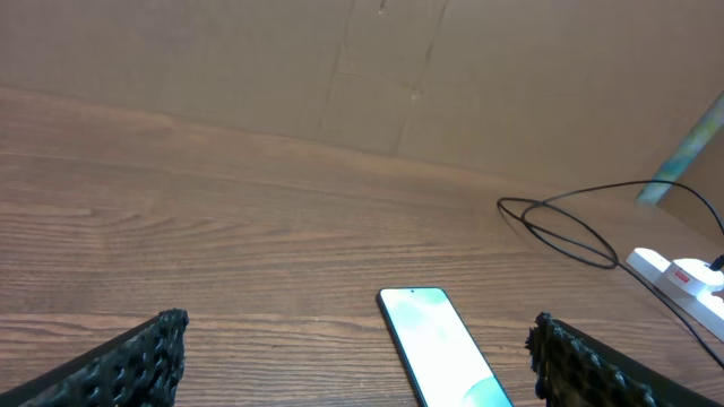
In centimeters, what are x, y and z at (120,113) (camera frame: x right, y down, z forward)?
(-34.1, -12.8, 51.2)

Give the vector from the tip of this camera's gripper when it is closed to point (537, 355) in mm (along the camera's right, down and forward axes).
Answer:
(47, 6, 2)

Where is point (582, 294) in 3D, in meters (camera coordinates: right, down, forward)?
(0.281, 0.116, 0.467)

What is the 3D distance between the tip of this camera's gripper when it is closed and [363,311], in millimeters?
247

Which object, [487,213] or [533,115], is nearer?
[487,213]

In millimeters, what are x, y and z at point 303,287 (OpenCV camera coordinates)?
(-54, 76, 337)

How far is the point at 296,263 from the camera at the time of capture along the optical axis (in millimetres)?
361

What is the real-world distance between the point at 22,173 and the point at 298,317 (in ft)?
1.007

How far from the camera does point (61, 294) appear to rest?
261 millimetres

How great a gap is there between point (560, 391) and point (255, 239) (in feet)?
1.075

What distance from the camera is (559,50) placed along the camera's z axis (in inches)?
25.51

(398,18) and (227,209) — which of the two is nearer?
(227,209)

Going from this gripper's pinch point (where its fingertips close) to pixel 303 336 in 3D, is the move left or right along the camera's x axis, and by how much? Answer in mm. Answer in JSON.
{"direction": "left", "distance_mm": 46}

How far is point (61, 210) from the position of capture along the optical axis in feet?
1.073

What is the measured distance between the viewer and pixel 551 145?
756mm

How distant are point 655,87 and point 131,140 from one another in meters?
0.943

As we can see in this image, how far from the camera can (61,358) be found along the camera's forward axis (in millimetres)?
225

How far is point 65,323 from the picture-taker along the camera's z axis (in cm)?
24.4

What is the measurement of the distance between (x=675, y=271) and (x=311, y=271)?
513mm

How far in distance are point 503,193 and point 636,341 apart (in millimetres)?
323

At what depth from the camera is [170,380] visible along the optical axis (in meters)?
0.090

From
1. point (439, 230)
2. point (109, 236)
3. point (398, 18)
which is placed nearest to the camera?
point (109, 236)

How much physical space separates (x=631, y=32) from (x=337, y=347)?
761mm

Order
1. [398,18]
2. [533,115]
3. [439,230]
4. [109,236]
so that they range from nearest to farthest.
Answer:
[109,236] → [439,230] → [398,18] → [533,115]

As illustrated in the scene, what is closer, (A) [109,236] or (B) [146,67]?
(A) [109,236]

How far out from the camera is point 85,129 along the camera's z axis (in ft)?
1.483

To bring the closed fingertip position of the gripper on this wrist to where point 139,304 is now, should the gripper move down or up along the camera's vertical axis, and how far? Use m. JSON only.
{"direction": "down", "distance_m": 0.041}
